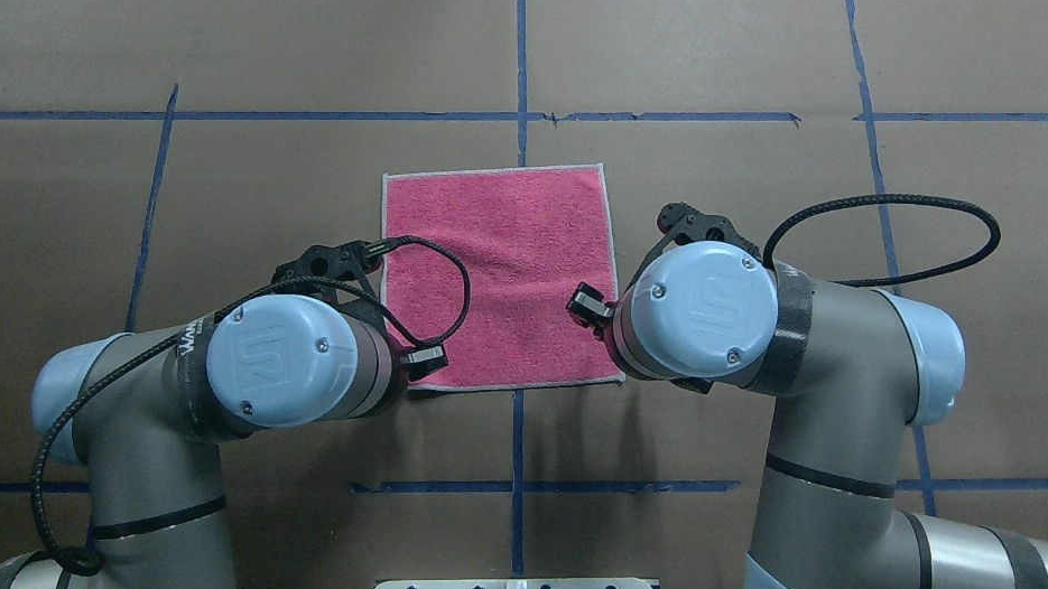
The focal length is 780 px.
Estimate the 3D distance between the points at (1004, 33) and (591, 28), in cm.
49.7
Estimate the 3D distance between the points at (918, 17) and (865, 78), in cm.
11.1
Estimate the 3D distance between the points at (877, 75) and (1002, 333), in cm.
31.9
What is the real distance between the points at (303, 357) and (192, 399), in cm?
7.9
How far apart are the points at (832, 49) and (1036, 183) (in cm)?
26.7
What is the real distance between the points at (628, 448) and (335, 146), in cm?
45.7
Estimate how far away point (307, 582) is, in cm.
72.6
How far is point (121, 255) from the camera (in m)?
0.831
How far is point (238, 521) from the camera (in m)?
0.739
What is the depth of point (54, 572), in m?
0.464
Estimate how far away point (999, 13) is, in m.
0.949
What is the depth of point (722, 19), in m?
0.944
